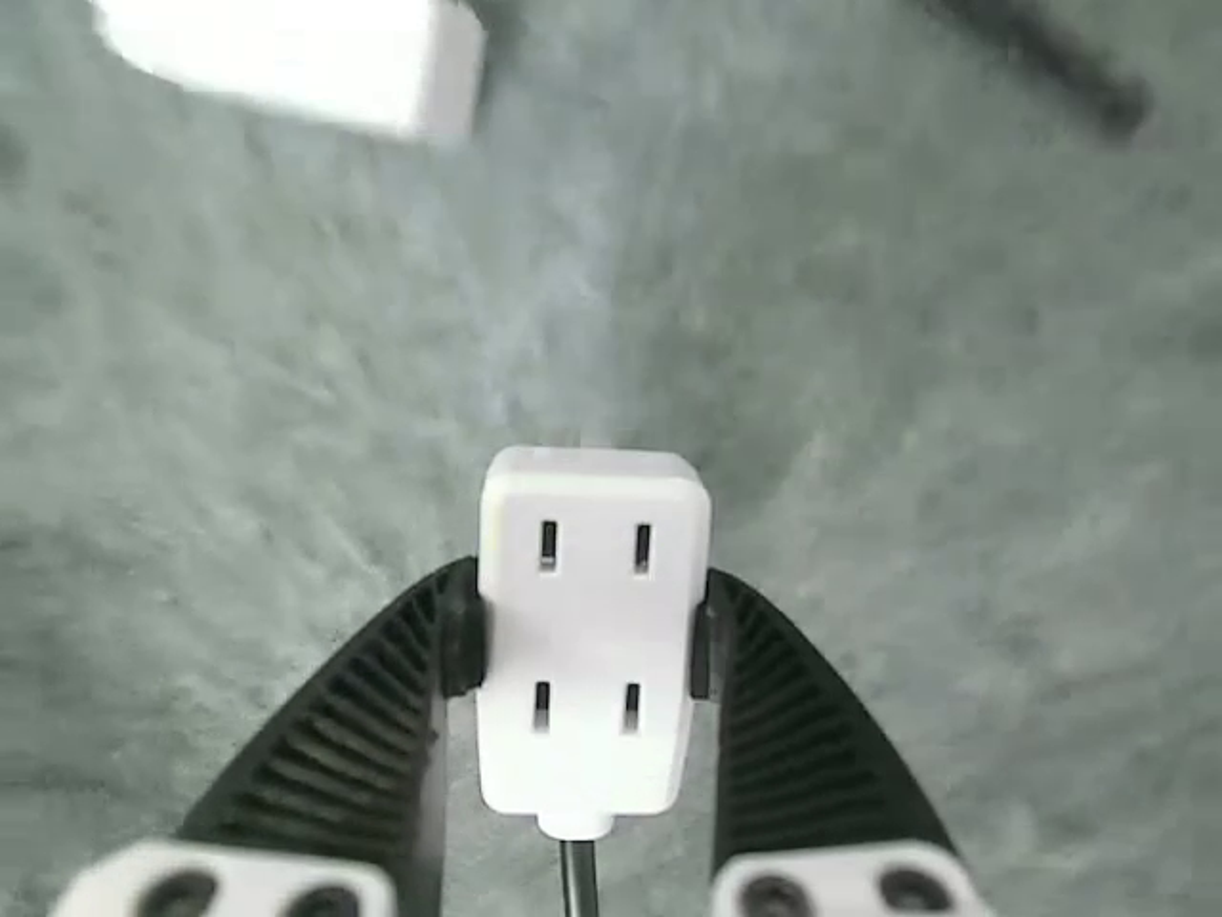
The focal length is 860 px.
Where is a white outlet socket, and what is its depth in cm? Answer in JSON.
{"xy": [594, 669], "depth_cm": 12.4}
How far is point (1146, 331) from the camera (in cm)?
14.8
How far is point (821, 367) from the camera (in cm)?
15.4
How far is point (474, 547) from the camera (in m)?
0.17
